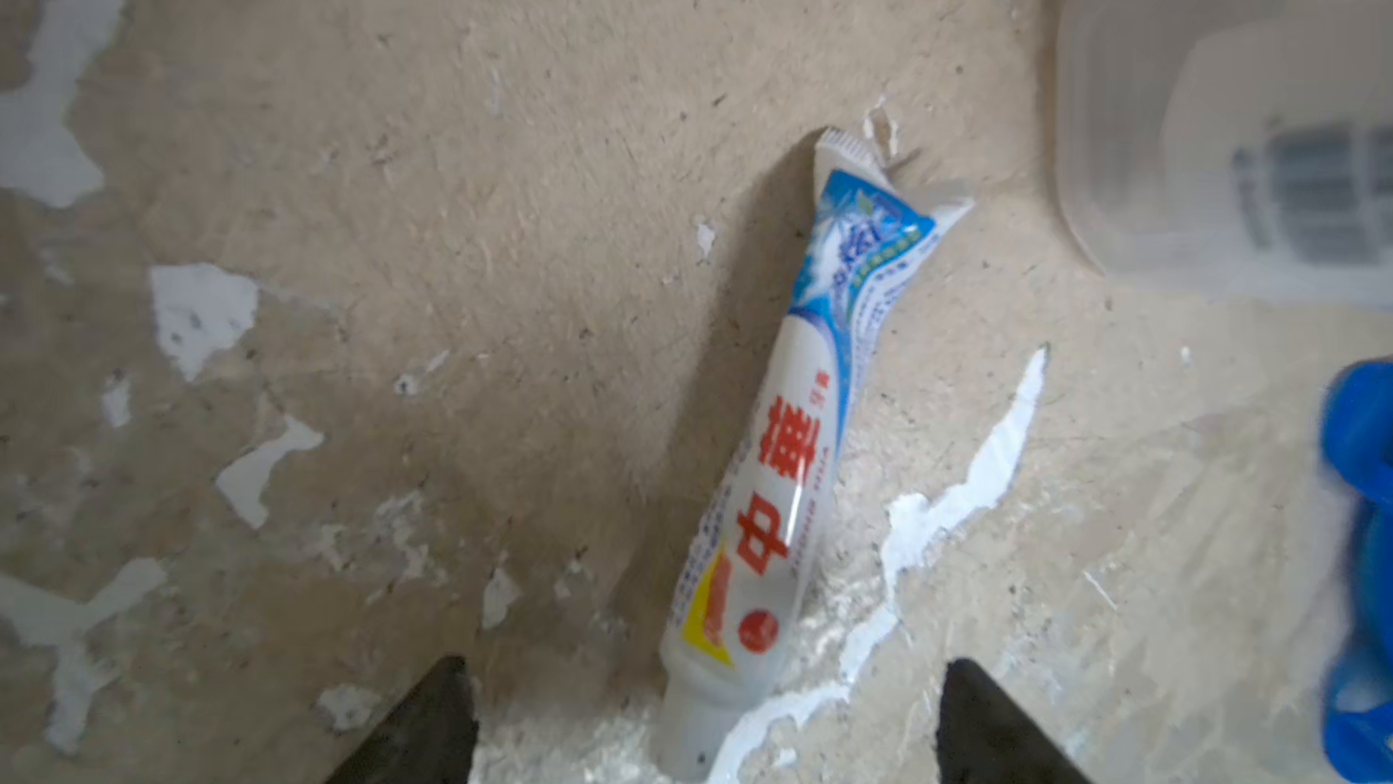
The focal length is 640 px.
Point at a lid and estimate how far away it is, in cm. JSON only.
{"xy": [696, 721], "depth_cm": 9.9}
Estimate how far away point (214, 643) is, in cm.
9.4
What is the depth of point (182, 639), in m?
0.09
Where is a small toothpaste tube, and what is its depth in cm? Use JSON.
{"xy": [878, 228], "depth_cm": 9.9}
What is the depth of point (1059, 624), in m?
0.14
